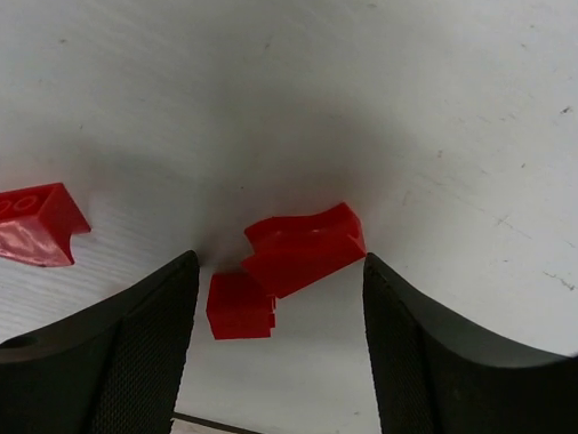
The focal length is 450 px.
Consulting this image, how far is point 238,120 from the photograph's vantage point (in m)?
0.12

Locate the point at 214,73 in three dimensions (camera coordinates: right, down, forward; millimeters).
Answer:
(-18, -35, 110)

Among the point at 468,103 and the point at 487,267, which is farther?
the point at 487,267

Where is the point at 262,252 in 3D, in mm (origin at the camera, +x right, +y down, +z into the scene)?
(-8, 10, 131)

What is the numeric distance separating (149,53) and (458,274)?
0.12 m

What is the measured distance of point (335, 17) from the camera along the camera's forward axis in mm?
101

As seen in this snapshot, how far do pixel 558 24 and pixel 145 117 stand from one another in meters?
0.10

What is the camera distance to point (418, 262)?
0.497ft

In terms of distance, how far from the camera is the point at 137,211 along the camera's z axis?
137 millimetres

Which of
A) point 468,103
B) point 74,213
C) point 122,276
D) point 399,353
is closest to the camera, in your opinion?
point 399,353

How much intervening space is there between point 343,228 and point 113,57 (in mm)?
75

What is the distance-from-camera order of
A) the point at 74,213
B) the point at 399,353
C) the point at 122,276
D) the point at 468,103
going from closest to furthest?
the point at 399,353
the point at 468,103
the point at 74,213
the point at 122,276

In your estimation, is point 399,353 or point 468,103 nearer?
point 399,353

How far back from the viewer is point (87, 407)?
0.07m

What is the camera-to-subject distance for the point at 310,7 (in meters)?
0.10

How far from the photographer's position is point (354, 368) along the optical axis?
7.60 inches

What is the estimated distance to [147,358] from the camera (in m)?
0.10

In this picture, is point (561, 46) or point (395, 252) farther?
point (395, 252)

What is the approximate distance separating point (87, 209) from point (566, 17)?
0.452ft

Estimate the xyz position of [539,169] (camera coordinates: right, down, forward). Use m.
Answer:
(0.073, -0.014, 0.128)

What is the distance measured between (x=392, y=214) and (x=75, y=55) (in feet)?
0.32

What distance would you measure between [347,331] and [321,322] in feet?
0.04

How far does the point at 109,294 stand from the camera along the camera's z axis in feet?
0.53
